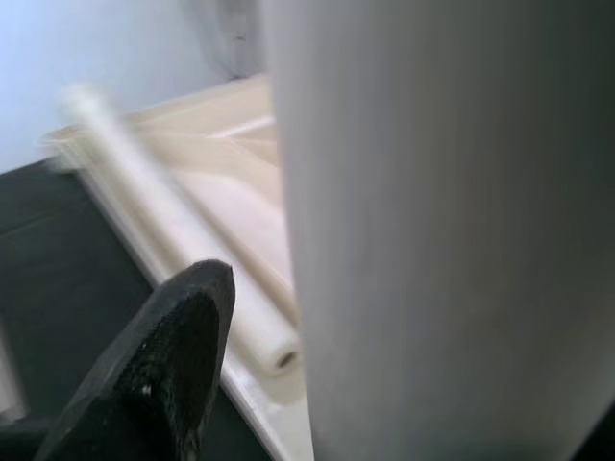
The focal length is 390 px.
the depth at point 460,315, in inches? 2 in
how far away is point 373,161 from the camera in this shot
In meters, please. 0.07 m
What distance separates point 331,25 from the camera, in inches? 3 in
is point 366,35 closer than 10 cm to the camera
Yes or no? Yes
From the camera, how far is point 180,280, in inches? 3 in
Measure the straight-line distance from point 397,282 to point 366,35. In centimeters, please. 5 cm
